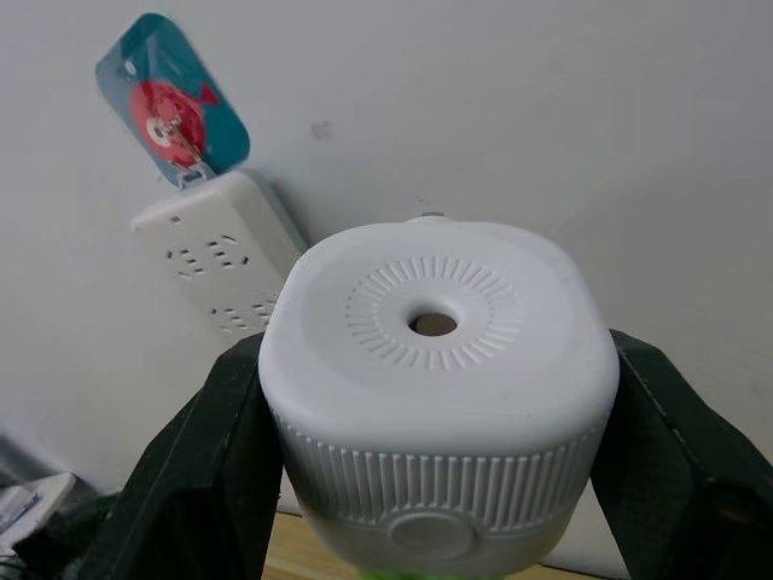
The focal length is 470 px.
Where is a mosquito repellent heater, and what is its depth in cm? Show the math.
Pixel: (439, 359)
Endpoints: (261, 383), (609, 410)
Size in the image = sqrt((609 - 261)^2 + (410 - 383)^2) = 349 px
Real size: about 5.0 cm
Distance from the camera = focal length * real size / size in the image = 470 * 5.0 / 349 = 6.7 cm
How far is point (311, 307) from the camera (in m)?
0.080
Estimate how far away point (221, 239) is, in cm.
23.0
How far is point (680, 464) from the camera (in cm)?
6.0
